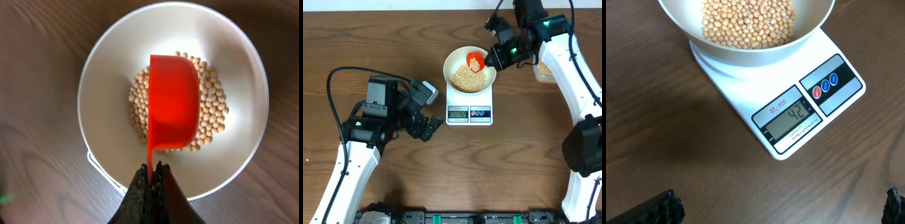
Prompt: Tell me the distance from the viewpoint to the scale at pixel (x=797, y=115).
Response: 10.7 in, roughly.

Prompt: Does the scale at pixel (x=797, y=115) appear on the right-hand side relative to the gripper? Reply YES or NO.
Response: YES

